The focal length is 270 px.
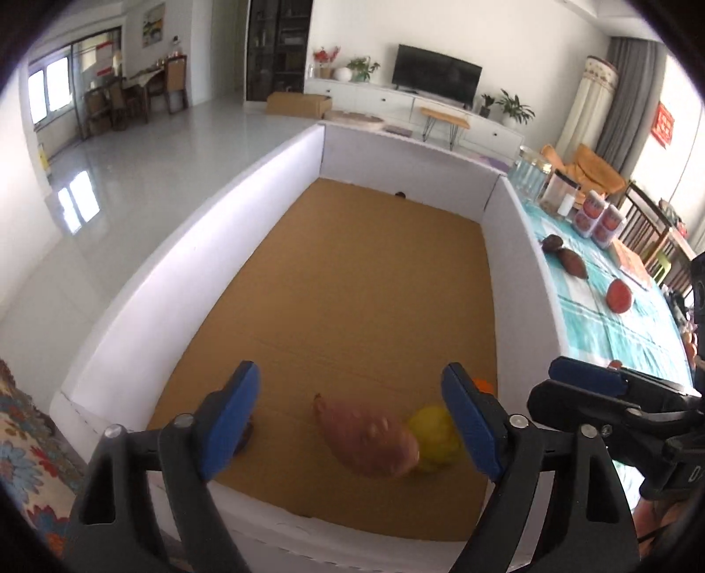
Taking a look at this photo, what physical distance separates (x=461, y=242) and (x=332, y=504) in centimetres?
34.9

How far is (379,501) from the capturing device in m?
0.15

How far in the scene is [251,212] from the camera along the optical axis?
10.29 inches

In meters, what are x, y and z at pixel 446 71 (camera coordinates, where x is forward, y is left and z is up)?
(1.919, -0.974, 2.192)

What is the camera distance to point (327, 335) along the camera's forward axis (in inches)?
9.45

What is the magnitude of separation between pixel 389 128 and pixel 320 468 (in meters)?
2.80

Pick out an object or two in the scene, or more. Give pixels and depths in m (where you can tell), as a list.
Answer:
- teal plaid tablecloth [635, 326]
- red apple [619, 296]
- yellow fruit [434, 436]: 0.152 m
- sweet potato [365, 436]
- dark fruit [245, 436]
- white box [190, 260]: 0.188 m

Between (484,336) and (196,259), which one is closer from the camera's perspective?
(196,259)

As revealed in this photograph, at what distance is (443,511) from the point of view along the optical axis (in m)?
0.15

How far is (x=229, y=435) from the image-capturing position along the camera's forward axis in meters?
0.07

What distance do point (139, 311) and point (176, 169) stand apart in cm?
207.9

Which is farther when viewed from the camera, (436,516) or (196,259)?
(196,259)

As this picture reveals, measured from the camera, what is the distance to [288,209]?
0.35 m

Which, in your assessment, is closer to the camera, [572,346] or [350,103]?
[572,346]

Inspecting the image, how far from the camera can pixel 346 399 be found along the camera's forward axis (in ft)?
0.67

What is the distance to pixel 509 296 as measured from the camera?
251 millimetres

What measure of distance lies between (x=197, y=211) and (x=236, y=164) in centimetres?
182.2

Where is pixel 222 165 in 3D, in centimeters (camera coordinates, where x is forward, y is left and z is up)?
(164.7, 90.4, 89.8)
